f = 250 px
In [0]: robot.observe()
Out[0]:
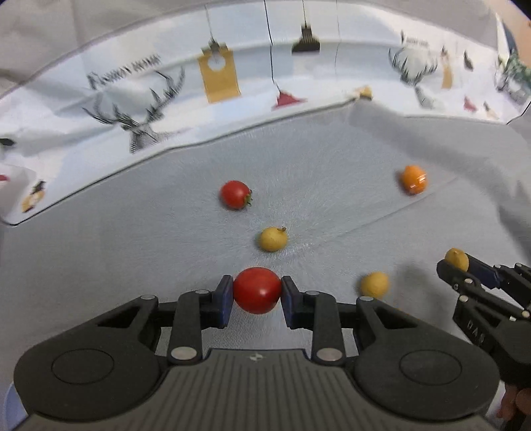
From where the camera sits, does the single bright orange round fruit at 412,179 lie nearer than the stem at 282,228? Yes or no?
no
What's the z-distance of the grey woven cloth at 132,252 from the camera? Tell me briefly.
The depth is 23.7 centimeters.
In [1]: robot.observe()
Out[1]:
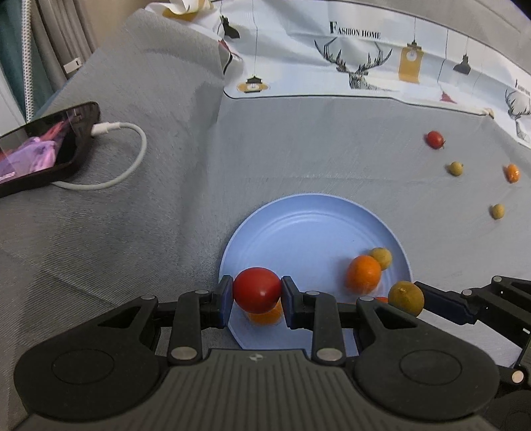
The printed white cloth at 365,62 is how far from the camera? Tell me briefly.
45.8 centimeters from the camera.
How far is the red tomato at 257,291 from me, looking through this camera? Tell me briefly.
That's 13.3 centimeters.
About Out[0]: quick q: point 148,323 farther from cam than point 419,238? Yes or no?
no
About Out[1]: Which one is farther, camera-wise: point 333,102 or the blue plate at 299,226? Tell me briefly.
Point 333,102 is further.
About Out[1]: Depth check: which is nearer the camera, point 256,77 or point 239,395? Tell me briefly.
Going with point 239,395.
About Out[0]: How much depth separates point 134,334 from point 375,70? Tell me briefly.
By about 36.7 centimeters.
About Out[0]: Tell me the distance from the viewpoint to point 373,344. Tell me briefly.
Maybe 6.1 centimeters.
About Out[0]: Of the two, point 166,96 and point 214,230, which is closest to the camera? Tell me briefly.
Pretty sure it's point 214,230.
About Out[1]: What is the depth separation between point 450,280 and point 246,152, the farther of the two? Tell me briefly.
Close to 10.0 centimeters.
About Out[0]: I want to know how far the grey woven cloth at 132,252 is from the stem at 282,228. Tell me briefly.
About 16.1 centimeters apart.
